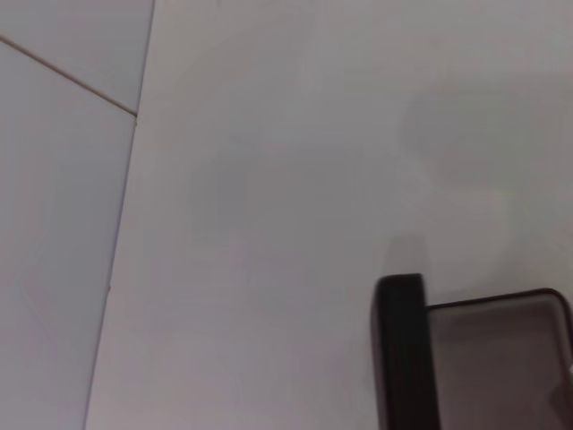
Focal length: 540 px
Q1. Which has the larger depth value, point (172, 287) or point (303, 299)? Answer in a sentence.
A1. My answer is point (172, 287).

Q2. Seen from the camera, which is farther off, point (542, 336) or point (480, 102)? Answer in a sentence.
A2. My answer is point (480, 102).

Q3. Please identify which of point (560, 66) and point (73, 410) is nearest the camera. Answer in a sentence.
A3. Point (560, 66) is closer.

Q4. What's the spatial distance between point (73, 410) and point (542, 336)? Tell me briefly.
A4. approx 0.287 metres

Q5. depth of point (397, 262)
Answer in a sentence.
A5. I'd say 0.279 metres.

